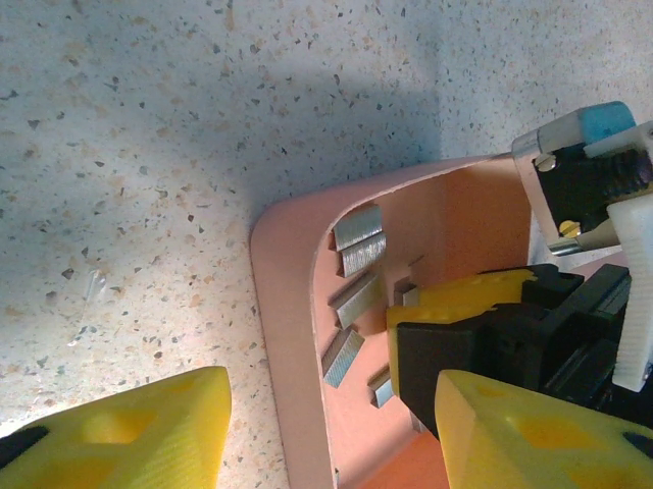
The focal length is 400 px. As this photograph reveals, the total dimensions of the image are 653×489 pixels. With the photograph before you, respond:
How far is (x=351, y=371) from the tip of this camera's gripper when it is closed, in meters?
0.102

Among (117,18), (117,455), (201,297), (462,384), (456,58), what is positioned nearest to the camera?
(117,455)

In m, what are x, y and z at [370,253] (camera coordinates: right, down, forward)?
(0.020, 0.004, 0.176)

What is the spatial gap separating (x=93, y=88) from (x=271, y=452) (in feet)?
0.494

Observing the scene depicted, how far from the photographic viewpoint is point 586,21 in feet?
0.926

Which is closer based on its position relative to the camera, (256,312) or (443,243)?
(256,312)

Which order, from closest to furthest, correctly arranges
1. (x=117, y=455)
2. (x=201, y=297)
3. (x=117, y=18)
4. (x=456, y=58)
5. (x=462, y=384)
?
(x=117, y=455) < (x=462, y=384) < (x=117, y=18) < (x=201, y=297) < (x=456, y=58)

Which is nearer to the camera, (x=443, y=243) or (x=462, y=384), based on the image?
(x=462, y=384)

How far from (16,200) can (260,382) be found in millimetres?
102

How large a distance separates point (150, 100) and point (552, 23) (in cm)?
26.0

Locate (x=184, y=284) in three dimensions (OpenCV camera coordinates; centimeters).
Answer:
(-4.5, 1.3, 12.6)

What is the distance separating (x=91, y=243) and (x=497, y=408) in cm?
10.5

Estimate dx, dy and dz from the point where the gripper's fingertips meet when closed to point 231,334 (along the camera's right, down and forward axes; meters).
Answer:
(-0.035, -0.002, 0.048)

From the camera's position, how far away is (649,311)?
0.101 meters

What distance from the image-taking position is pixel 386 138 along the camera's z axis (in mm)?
174

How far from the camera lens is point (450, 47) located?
190mm

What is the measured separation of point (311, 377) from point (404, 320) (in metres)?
0.062

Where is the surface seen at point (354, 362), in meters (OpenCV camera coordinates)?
(0.013, 0.057, 0.190)

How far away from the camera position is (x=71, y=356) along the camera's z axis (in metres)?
0.110

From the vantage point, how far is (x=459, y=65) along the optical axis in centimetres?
19.7

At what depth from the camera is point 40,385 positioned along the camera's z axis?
107 millimetres

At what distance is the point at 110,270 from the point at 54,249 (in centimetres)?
1.5

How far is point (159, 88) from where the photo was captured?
0.361ft

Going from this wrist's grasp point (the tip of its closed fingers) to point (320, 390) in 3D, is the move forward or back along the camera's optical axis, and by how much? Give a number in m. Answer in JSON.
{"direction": "forward", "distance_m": 0.023}

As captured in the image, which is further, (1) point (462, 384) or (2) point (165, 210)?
(2) point (165, 210)

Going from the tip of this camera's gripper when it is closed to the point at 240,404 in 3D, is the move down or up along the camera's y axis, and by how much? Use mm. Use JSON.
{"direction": "down", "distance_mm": 28}

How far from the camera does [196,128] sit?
11.9cm
